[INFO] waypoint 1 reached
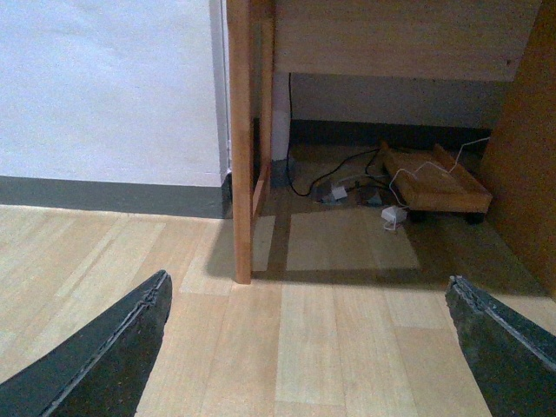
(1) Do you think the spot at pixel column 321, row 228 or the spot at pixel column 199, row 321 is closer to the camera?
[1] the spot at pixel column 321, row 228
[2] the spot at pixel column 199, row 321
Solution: 2
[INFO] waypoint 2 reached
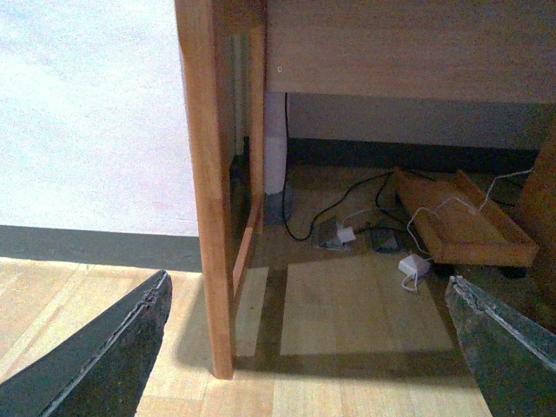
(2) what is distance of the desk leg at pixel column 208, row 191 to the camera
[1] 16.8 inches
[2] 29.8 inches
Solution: 1
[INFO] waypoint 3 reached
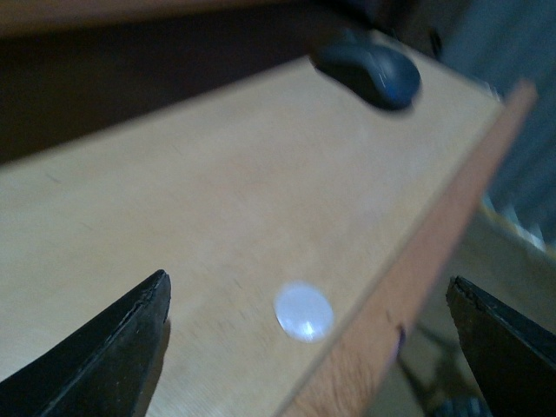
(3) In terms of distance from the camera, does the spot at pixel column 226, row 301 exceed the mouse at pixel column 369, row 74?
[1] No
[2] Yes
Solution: 1
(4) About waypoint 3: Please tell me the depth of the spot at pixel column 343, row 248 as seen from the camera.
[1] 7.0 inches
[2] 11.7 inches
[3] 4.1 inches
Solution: 1
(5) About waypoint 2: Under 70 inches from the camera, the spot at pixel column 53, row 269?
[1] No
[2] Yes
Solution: 2
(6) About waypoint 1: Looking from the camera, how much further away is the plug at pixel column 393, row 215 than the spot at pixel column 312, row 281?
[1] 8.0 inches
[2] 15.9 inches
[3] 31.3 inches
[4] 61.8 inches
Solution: 1
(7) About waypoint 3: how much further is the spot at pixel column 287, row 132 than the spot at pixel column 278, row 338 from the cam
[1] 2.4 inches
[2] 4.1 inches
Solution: 2
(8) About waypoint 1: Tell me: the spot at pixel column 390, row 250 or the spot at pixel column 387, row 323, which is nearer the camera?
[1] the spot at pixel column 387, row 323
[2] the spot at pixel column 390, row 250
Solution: 1
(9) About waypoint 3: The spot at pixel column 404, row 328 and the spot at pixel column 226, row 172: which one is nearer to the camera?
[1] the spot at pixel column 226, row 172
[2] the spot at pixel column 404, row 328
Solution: 2
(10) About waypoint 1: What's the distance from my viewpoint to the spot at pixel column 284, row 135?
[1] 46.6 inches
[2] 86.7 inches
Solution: 1
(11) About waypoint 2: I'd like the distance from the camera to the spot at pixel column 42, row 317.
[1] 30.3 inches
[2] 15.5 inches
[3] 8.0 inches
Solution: 1
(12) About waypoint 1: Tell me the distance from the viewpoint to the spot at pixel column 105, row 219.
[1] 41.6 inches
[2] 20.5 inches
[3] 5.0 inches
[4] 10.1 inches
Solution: 1
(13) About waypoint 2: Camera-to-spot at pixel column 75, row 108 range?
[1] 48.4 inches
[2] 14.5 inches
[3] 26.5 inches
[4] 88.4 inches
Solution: 3
